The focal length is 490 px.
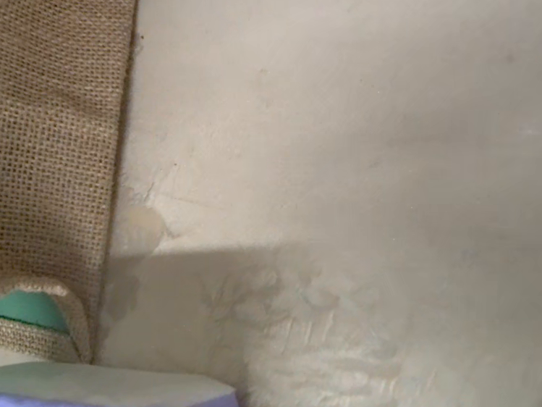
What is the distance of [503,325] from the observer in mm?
139

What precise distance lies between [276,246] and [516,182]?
0.08m

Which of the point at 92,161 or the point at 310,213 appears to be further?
the point at 92,161

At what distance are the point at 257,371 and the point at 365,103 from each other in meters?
0.09

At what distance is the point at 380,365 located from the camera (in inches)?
5.99

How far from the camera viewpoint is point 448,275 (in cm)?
14.8

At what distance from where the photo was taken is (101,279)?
20.9 centimetres

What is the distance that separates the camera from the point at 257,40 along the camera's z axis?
0.19 m

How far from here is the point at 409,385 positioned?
0.15m

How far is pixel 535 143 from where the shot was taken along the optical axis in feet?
0.47

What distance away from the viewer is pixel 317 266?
16.7cm

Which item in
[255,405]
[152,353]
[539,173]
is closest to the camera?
[539,173]

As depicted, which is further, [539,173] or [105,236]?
[105,236]

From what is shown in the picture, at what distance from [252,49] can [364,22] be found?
45 mm

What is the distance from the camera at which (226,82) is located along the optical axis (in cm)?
19.7

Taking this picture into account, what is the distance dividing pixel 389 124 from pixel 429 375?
0.242 feet

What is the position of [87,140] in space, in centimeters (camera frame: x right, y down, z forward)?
(-7.8, -2.5, 20.5)

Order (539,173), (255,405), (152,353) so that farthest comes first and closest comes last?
(152,353) > (255,405) > (539,173)

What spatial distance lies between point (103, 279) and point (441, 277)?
0.14m

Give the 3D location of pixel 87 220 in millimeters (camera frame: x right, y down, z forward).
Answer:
(-78, 6, 204)

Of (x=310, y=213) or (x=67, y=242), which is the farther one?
(x=67, y=242)

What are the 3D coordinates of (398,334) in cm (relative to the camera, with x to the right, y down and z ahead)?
(3.9, 3.7, 15.1)

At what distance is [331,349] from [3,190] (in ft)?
0.45
